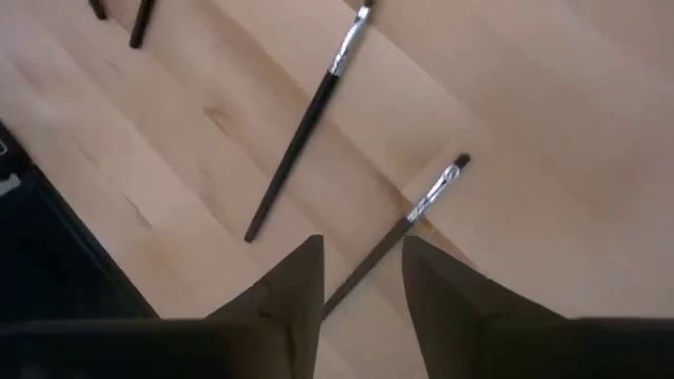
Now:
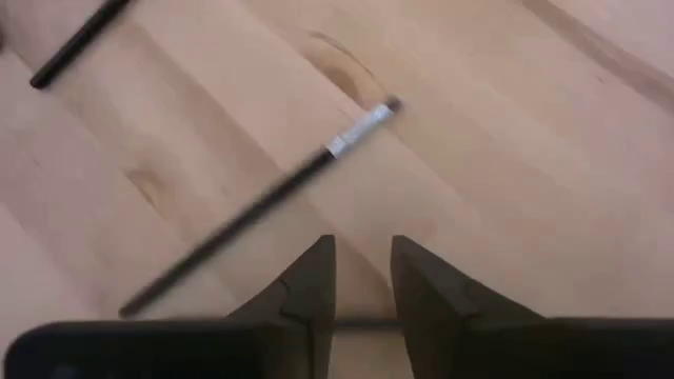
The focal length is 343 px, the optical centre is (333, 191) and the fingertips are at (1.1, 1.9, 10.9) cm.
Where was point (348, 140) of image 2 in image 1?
[342, 53]
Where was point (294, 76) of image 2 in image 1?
out of view
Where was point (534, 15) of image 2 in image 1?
out of view
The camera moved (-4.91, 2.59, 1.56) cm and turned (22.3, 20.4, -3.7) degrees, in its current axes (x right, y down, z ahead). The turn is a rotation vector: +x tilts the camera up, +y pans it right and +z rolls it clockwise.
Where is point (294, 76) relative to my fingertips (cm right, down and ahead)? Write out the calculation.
Same point in image 1: out of view, so can't triangulate
Depth ≈ 15.4 cm
Right of the camera = (x - centre x) · depth / focal length = (294 - 333) · 15.4 / 343 = -1.8 cm
Down from the camera = (y - centre y) · depth / focal length = (76 - 191) · 15.4 / 343 = -5.2 cm
Offset = (right, down, depth) - fingertips = (-1.8, -5.2, 15.4) - (1.1, 1.9, 10.9) = (-2.9, -7.1, 4.5) cm
Between the fingers? no
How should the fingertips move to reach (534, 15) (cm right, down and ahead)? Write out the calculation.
Same point in image 1: out of view, so can't triangulate
Depth ≈ 15.4 cm
Right of the camera = (x - centre x) · depth / focal length = (534 - 333) · 15.4 / 343 = 9.0 cm
Down from the camera = (y - centre y) · depth / focal length = (15 - 191) · 15.4 / 343 = -7.9 cm
Offset = (right, down, depth) - fingertips = (9.0, -7.9, 15.4) - (1.1, 1.9, 10.9) = (7.9, -9.8, 4.5) cm
Between the fingers? no
